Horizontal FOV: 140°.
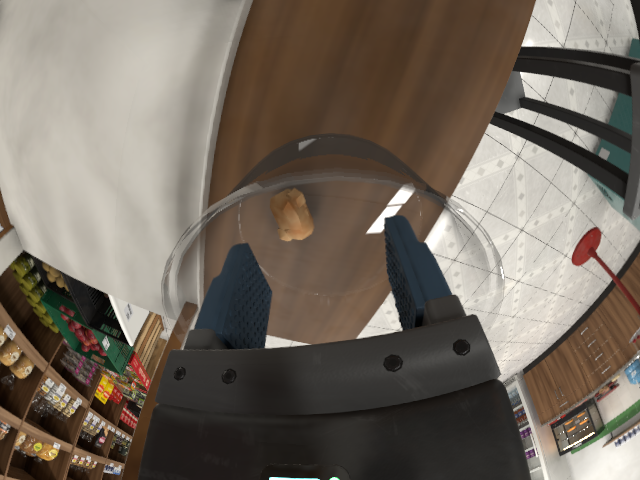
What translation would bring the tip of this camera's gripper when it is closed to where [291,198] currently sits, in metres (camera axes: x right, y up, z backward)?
(-0.017, 0.033, -0.012)

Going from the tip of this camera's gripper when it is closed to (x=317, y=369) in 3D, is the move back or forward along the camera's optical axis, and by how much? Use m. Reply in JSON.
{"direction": "back", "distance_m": 0.072}

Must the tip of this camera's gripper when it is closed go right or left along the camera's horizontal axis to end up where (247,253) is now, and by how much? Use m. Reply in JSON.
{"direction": "left", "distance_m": 0.035}

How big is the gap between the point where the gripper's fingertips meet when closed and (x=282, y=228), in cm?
3.9

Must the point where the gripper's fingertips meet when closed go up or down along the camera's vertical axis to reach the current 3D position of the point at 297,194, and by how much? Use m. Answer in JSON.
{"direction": "up", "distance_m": 0.035}

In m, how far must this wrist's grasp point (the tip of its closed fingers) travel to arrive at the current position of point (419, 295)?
0.06

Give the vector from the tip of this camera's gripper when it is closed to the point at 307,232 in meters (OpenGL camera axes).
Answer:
(-0.009, 0.014, -0.028)

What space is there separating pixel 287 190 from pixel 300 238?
0.104ft

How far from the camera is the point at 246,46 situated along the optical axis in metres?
0.11

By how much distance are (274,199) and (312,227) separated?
30mm

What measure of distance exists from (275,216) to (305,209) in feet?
0.06

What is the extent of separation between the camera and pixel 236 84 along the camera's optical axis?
12.4 cm

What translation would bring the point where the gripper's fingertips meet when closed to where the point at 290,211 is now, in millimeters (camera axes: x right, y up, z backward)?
(-17, 25, -12)

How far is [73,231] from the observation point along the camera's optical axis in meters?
0.17

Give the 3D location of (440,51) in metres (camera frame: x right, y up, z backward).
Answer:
(0.068, 0.106, -0.109)

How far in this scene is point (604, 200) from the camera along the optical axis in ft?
3.45

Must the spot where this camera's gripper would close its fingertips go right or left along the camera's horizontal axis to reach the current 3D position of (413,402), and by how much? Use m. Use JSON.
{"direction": "right", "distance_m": 0.020}

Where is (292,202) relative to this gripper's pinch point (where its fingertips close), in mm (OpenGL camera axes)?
(-16, 30, -12)

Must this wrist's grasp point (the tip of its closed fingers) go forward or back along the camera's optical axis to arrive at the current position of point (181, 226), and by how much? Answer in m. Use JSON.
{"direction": "forward", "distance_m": 0.032}

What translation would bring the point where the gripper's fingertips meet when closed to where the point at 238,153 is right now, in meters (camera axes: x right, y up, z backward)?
(-0.051, 0.063, -0.017)
